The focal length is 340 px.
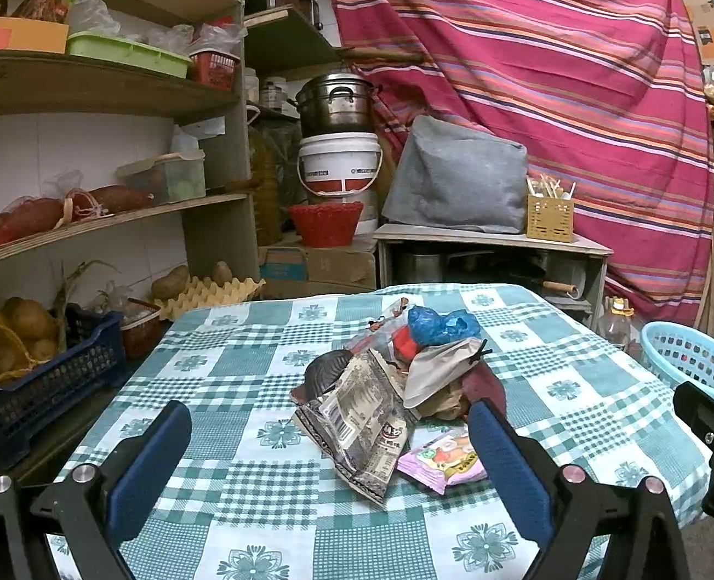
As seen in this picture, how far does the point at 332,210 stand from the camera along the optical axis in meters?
0.968

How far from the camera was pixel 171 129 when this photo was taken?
2.777 feet

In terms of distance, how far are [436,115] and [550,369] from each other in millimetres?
1105

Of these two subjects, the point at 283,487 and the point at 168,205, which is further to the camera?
the point at 168,205

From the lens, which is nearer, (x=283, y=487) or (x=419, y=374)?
(x=283, y=487)

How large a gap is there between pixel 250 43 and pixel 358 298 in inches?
37.98

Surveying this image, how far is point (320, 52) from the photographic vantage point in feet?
3.643

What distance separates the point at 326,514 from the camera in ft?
0.689

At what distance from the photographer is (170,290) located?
31.85 inches

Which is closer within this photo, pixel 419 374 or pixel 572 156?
pixel 419 374

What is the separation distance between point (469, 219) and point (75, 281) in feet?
3.614

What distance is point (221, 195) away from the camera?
786 millimetres

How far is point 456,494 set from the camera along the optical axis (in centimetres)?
22.2

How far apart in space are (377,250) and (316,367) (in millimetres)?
751

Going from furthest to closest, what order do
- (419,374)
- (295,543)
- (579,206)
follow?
(579,206) > (419,374) > (295,543)

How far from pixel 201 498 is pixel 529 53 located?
1586 mm

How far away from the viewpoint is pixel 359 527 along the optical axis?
0.199m

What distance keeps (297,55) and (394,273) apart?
3.108 ft

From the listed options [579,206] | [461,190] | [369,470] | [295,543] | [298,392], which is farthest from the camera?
[579,206]

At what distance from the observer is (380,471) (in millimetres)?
225

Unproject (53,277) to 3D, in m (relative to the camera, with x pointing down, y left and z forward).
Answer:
(-0.039, 0.659, 0.519)

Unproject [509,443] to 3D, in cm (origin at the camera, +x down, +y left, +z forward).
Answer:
(4.2, -4.4, 8.2)

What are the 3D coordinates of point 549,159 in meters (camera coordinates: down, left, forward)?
(-0.509, -0.754, 1.094)
